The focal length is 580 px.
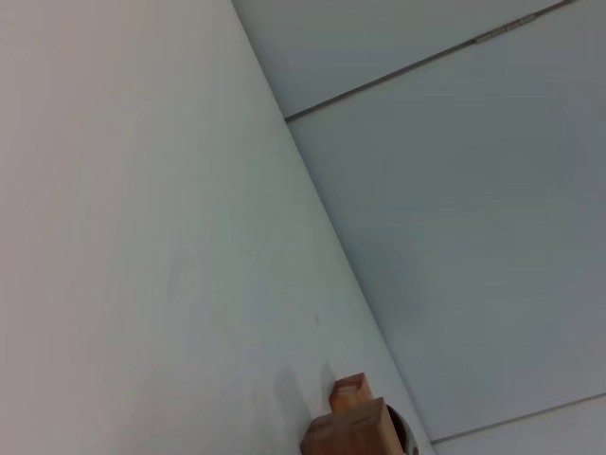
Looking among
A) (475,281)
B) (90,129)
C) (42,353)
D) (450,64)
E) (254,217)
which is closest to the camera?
(42,353)

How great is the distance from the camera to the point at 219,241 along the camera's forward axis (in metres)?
0.196

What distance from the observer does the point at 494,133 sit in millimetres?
491

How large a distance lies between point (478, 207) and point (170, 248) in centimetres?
41.6

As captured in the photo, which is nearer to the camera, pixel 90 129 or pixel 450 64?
pixel 90 129

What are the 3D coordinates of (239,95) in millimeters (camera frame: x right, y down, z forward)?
(-33, -77, 328)

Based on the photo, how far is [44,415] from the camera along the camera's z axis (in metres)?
0.088

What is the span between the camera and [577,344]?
58.6 centimetres

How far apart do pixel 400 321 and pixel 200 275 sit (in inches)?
17.13

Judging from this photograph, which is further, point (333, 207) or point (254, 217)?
point (333, 207)

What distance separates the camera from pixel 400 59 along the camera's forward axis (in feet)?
1.528

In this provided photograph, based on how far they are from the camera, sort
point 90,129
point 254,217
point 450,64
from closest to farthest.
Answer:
1. point 90,129
2. point 254,217
3. point 450,64

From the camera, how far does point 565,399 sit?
2.025 feet

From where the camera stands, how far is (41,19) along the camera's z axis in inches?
5.28

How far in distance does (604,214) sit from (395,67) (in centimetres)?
23.6

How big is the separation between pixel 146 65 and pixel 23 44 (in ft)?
0.239

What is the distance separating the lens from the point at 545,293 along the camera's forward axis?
0.559 metres

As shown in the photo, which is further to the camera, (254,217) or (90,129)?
(254,217)

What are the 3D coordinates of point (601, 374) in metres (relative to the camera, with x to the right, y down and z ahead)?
(0.316, 0.150, 0.603)

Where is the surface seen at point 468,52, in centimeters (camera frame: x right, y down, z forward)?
(13.6, -14.1, 46.3)

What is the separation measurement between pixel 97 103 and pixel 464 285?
18.51 inches

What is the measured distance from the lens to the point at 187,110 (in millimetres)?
219

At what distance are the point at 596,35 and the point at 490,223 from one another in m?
0.173
